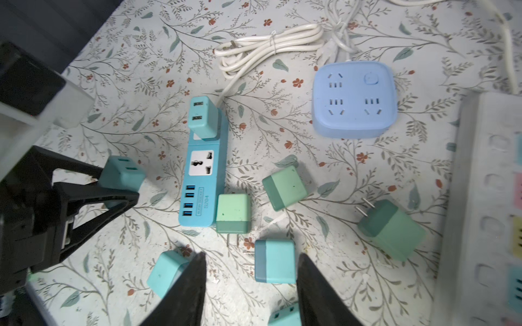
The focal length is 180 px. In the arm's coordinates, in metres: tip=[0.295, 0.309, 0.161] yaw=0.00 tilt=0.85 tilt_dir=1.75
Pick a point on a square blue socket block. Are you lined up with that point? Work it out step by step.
Square blue socket block: pixel (274, 267)
Going straight down, the gripper lands at: (271, 246)
Gap right in the image ~ 0.003 m
Gap up in the image ~ -0.020 m
Image right, in the arm's axes = (cos(yaw), sin(yaw)) = (cos(0.00), sin(0.00)) = (1.000, 0.000)
Image up, in the arm's axes = (-sin(yaw), cos(yaw)) = (0.000, 1.000)
Move = gap right * image right + gap up * image up = 0.003 * (1.000, 0.000) + (-0.020) * (0.000, 1.000) = (0.003, -0.020) m
Goal = tip + move = (0.295, 0.309) + (0.003, -0.020) = (0.298, 0.289) m
Distance to move = sqrt(0.003**2 + (-0.020)**2) = 0.02022 m
Lined up (within 0.02 m)? 0.02022 >= 0.02, so no
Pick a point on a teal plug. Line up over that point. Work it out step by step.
Teal plug: pixel (387, 225)
Going straight down, the gripper lands at: (271, 246)
Gap right in the image ~ 0.123 m
Gap up in the image ~ 0.019 m
Image right, in the arm's axes = (cos(yaw), sin(yaw)) = (cos(0.00), sin(0.00)) = (1.000, 0.000)
Image up, in the arm's axes = (-sin(yaw), cos(yaw)) = (0.000, 1.000)
Move = gap right * image right + gap up * image up = 0.123 * (1.000, 0.000) + 0.019 * (0.000, 1.000) = (0.123, 0.019) m
Goal = tip + move = (0.295, 0.309) + (0.123, 0.019) = (0.418, 0.328) m
Distance to move = sqrt(0.123**2 + 0.019**2) = 0.124 m
Lined up before the move (within 0.02 m)? 0.124 >= 0.02, so no
